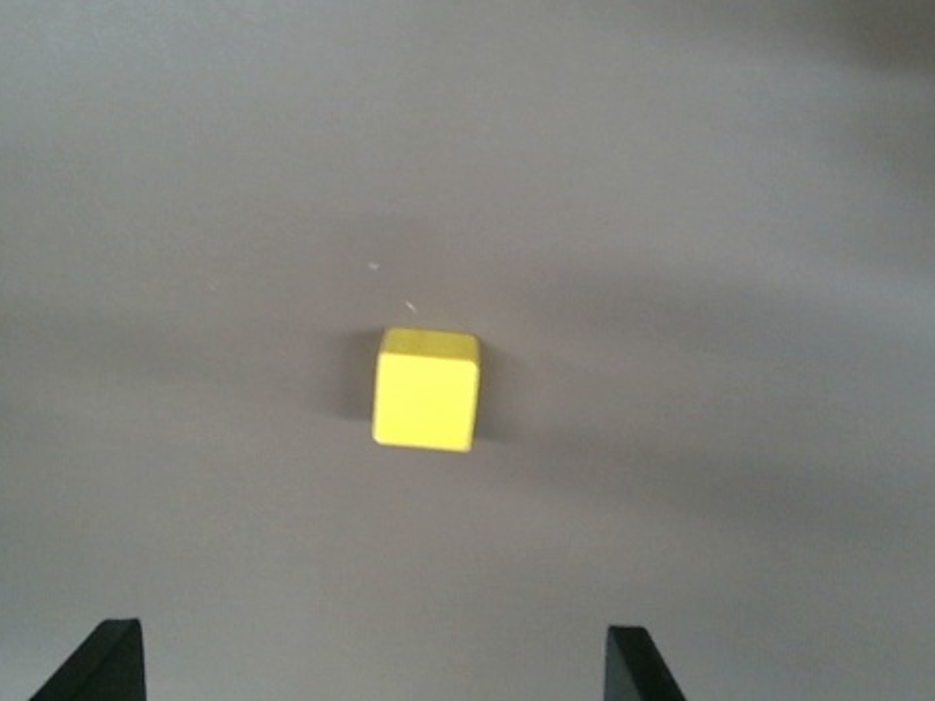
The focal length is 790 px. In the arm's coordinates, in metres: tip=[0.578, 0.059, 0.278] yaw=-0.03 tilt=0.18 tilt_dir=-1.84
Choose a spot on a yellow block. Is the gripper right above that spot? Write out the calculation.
Yellow block: pixel (425, 376)
Where the gripper would land: (430, 320)
Offset right in the picture ≈ 0.000 m
Offset up in the picture ≈ -0.018 m
Picture right, in the arm's axes = (cos(yaw), sin(yaw)) = (cos(-0.03), sin(-0.03)) = (1.000, -0.030)
Picture up, in the arm's axes = (-sin(yaw), cos(yaw)) = (0.030, 1.000)
Move = offset right × picture right + offset up × picture up = 0.000 × (1.000, -0.030) + (-0.018) × (0.030, 1.000) = (-0.001, -0.018) m
Target = tip + move = (0.578, 0.059) + (-0.001, -0.018) = (0.577, 0.041) m
Distance to move = √((-0.001)² + (-0.018)²) = 0.018 m
Lined up (within 0.02 m)? 0.018 < 0.02, so yes
